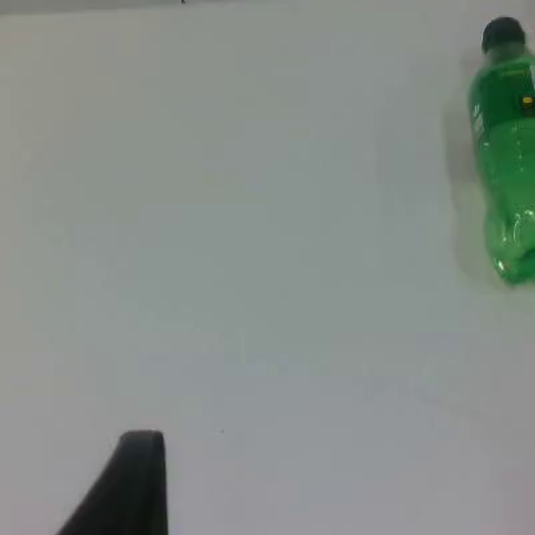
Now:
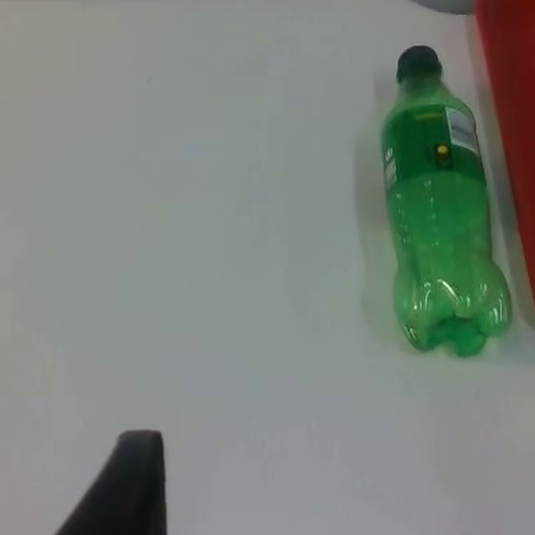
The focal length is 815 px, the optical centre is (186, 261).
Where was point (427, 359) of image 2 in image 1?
[517, 293]
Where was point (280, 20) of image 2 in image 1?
[368, 9]
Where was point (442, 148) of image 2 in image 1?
[527, 99]
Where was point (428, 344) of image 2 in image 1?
[518, 277]
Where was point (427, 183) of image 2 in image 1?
[513, 129]
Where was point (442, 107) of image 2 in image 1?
[526, 65]
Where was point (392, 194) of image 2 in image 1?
[480, 144]
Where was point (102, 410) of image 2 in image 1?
[212, 339]
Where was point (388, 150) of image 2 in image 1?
[476, 106]
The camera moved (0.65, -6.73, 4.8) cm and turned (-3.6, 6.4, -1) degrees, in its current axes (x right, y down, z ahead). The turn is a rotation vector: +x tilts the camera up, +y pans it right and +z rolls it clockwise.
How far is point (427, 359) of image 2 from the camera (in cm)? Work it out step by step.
In image 1: (517, 293)
Lens distortion: small
Corrected for the turn = (517, 293) rotated by (3.6, -6.4, 1) degrees = (415, 246)
Parallax in y = 246 − 359 = -113 px
Pixels from centre = 246 − 261 = -15 px
Depth = (focal length × move down − pixels from centre × move ahead) ÷ parallax = (815 × (-6.73) − (-15) × 4.8) ÷ (-113) = (-5484.95 − (-72)) ÷ (-113) = -5412.95 ÷ (-113) = 47.9 cm
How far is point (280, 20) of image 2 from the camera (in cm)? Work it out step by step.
In image 1: (368, 9)
Lens distortion: small
Corrected for the turn = (368, 9) rotated by (3.6, -6.4, 1) degrees = (282, -40)
Parallax in y = -40 − 20 = -60 px
Pixels from centre = -40 − 261 = -301 px
Depth = (focal length × move down − pixels from centre × move ahead) ÷ parallax = (815 × (-6.73) − (-301) × 4.8) ÷ (-60) = (-5484.95 − (-1444.8)) ÷ (-60) = -4040.15 ÷ (-60) = 67.3 cm
